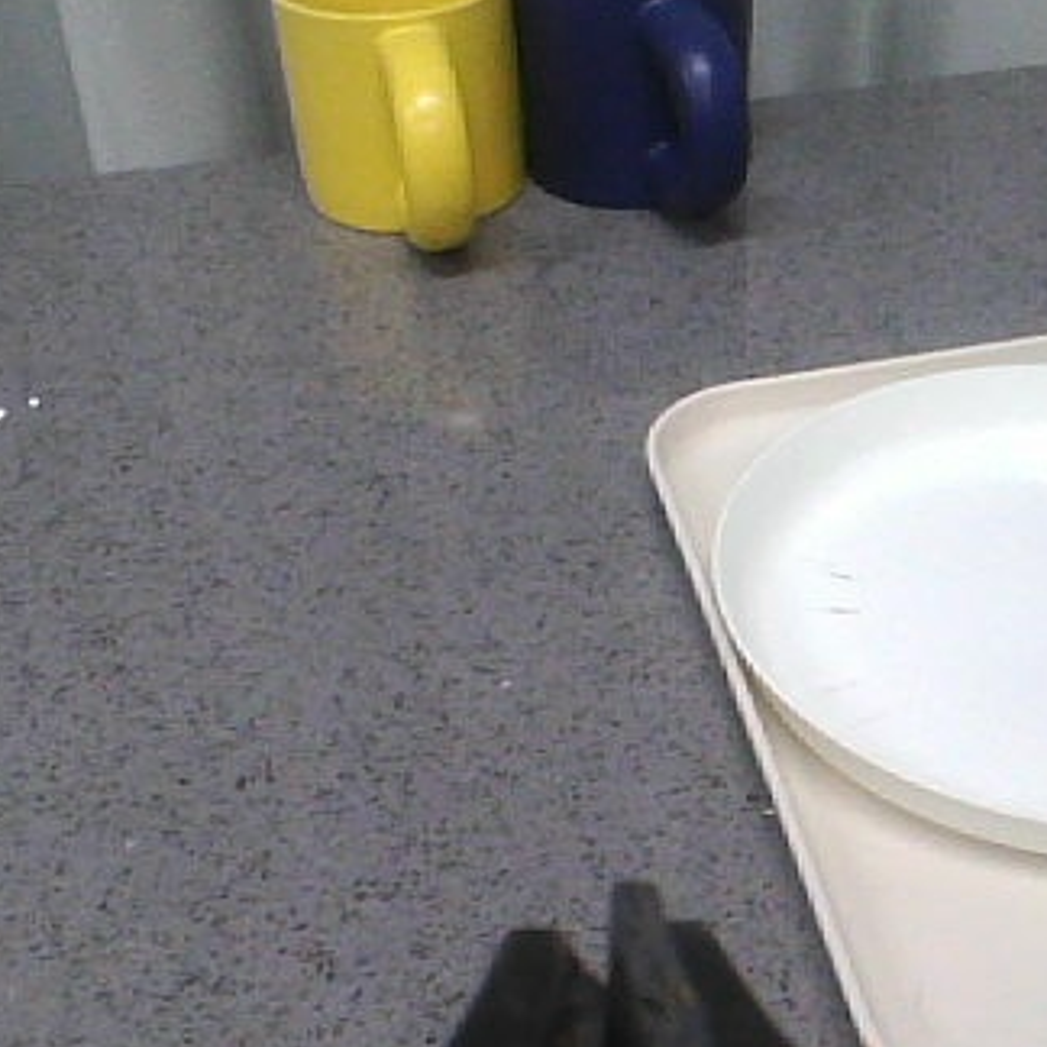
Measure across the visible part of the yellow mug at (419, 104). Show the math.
Physical size ≈ 8.3 cm
Opposite edges: (291, 114), (517, 97)
Size in the image = √((517 - 291)² + (114 - 97)²) = 227 px
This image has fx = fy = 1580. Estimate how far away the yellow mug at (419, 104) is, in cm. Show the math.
Depth = focal length · physical size / size in the image = 1580 · 8.3 / 227 = 57.8 cm
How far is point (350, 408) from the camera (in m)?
0.50
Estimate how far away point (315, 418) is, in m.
0.50
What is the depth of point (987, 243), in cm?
56.7
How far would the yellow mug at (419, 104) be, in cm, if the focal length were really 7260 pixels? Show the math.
Depth = focal length · physical size / size in the image = 7260 · 8.3 / 227 = 265.5 cm
